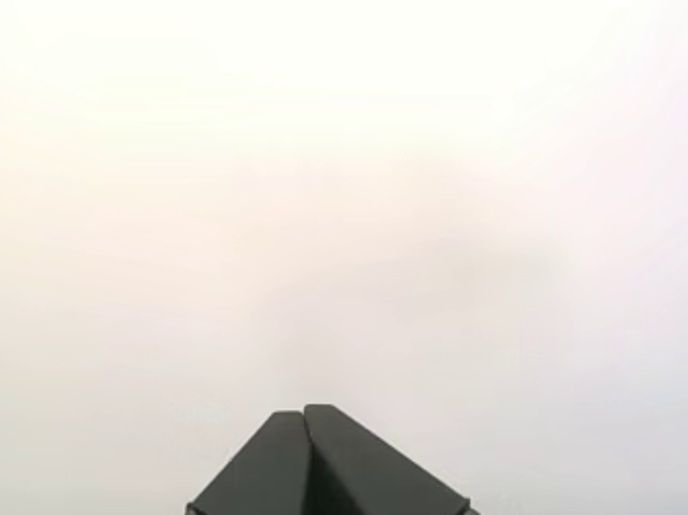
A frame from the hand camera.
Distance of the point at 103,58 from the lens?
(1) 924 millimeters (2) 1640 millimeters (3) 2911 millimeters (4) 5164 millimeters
1

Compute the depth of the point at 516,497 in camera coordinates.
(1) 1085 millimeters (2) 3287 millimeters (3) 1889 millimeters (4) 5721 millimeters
1

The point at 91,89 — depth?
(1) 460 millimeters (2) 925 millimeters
2

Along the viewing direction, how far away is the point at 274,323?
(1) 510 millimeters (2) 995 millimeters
2

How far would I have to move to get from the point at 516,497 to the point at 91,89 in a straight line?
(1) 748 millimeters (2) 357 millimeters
1

